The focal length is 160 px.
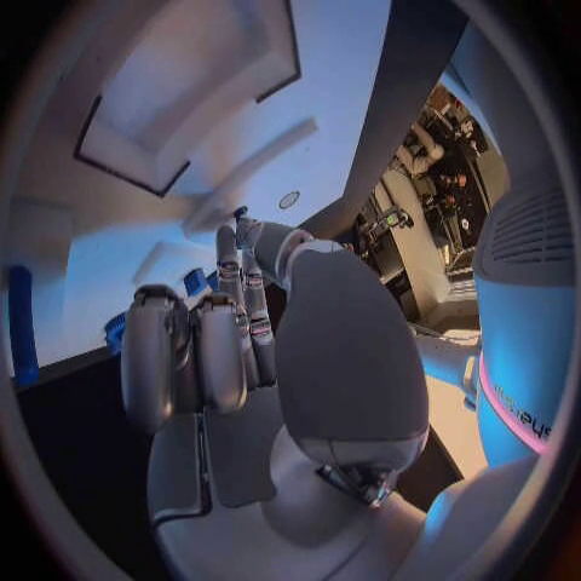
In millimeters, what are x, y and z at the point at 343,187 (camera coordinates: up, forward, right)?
(116, 207, 80)

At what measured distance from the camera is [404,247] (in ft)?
7.611

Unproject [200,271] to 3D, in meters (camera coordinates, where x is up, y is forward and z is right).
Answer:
(0.015, 0.159, -0.092)

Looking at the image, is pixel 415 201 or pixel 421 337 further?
pixel 415 201

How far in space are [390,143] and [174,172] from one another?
0.236 meters

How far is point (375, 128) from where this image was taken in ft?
0.388

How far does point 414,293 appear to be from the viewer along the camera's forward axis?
2.378 meters

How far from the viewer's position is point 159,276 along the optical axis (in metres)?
0.123

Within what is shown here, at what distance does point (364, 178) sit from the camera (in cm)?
22.4

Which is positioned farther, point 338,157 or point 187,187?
point 338,157

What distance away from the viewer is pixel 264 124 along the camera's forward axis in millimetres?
69

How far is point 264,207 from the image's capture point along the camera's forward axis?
139 mm

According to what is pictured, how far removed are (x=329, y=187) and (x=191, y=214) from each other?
157mm

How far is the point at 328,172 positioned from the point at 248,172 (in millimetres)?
97

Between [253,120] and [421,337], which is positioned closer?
[253,120]

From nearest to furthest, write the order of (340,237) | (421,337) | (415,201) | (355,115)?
(355,115) → (421,337) → (340,237) → (415,201)

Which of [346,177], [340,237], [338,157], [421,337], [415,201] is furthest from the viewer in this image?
[415,201]

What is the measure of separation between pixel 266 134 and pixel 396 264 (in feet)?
5.121

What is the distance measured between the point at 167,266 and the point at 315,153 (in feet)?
0.484

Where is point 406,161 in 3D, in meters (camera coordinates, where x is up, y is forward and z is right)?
(1.321, 1.536, 1.541)

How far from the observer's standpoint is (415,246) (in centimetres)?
224.2

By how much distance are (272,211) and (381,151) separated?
16.3 cm

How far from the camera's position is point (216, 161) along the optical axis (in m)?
0.074
